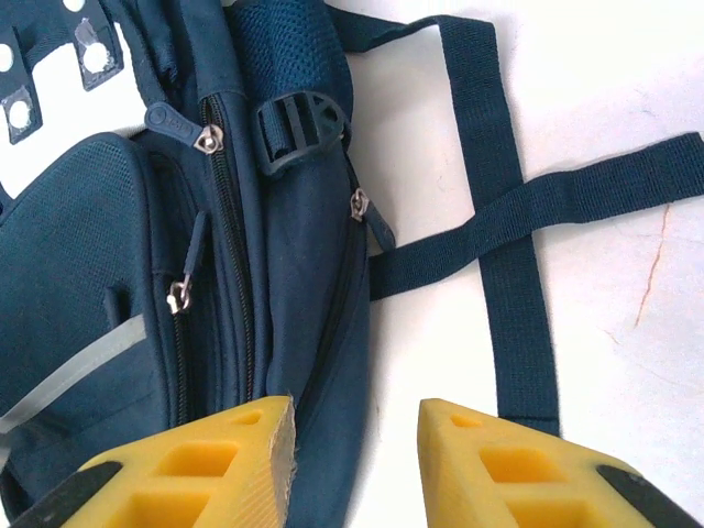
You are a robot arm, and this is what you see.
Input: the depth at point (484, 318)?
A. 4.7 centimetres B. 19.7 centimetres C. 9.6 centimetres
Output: B. 19.7 centimetres
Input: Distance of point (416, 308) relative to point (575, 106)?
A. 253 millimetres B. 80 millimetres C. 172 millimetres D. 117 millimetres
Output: D. 117 millimetres
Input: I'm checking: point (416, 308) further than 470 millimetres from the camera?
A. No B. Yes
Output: A. No
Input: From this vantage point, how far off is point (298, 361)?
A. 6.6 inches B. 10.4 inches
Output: A. 6.6 inches
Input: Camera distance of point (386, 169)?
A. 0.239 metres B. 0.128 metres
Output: A. 0.239 metres
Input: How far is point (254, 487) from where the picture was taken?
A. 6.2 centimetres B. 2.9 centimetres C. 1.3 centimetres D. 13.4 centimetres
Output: A. 6.2 centimetres
